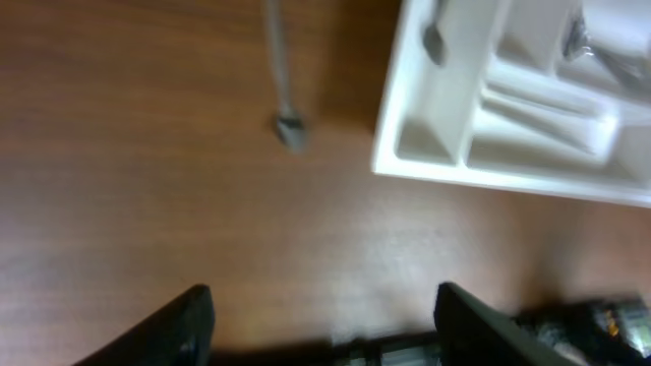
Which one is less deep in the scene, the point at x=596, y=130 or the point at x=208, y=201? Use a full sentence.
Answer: Of the point at x=596, y=130 and the point at x=208, y=201, the shallower in depth is the point at x=208, y=201.
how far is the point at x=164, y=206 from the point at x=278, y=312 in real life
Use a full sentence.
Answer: Between the point at x=278, y=312 and the point at x=164, y=206, the distance is 15.7 centimetres.
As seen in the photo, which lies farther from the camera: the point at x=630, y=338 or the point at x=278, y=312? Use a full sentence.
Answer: Measured from the camera, the farther of the point at x=630, y=338 and the point at x=278, y=312 is the point at x=630, y=338.
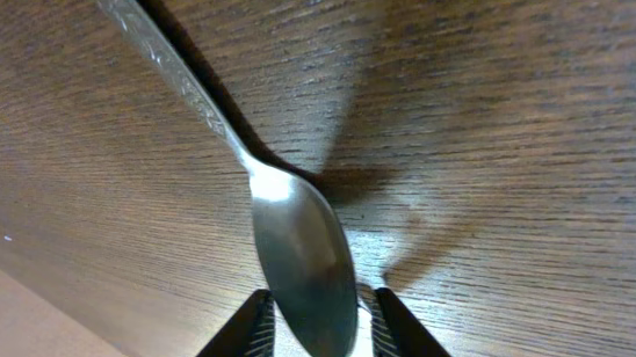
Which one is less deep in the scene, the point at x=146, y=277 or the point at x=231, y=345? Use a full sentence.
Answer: Of the point at x=146, y=277 and the point at x=231, y=345, the shallower in depth is the point at x=231, y=345.
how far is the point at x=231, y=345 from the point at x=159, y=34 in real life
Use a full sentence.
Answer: Between the point at x=159, y=34 and the point at x=231, y=345, the distance is 5.6 centimetres.
